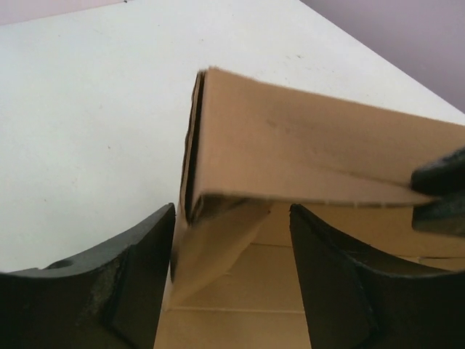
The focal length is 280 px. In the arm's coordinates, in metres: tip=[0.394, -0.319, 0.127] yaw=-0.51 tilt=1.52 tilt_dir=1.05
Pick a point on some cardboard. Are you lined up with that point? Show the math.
Cardboard: at (269, 147)
Spot straight below the gripper: (230, 205)
Offset right in the image ≈ -0.001 m
Offset up in the image ≈ -0.014 m (measured in the arm's xy plane; from this camera angle, the point appears above the landing spot)
Image right, in the arm's axes = (cos(yaw), sin(yaw)) = (cos(-0.51), sin(-0.51)) = (0.873, -0.488)
Image up, in the arm's axes = (-sin(yaw), cos(yaw)) = (0.488, 0.873)
Move = offset right * image right + offset up * image up = -0.001 * (0.873, -0.488) + (-0.014) * (0.488, 0.873) = (-0.008, -0.012) m
New position = tip + move = (0.394, -0.319) + (-0.008, -0.012) = (0.386, -0.331) m
Length of the move = sqrt((-0.008)^2 + (-0.012)^2) = 0.014 m
Lined up (within 0.02 m)? 0.014 < 0.02, so yes
